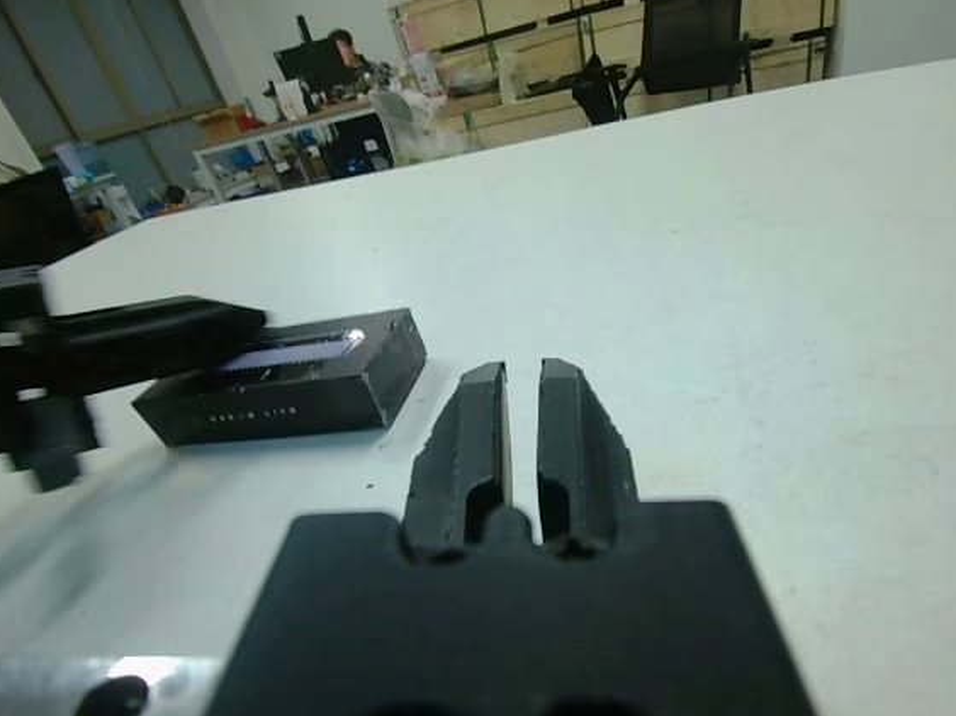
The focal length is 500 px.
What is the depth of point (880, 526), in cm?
13.2
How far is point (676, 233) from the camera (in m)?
0.309
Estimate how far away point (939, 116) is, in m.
0.383
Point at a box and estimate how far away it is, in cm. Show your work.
Position in the image: (284, 379)
Opposite edges: (133, 404), (424, 364)
Size in pixels = √((424 − 133)² + (404 − 364)²) = 294 px
Physical size ≈ 13.3 cm
Depth = focal length × physical size / size in pixels = 500 × 13.3 / 294 = 22.6 cm
